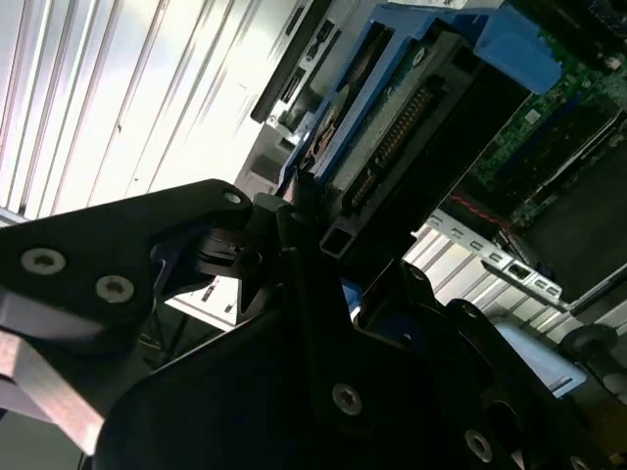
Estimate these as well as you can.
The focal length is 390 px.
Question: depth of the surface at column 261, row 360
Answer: 71 mm.

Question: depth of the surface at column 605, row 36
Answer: 365 mm.

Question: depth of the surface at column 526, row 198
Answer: 393 mm.

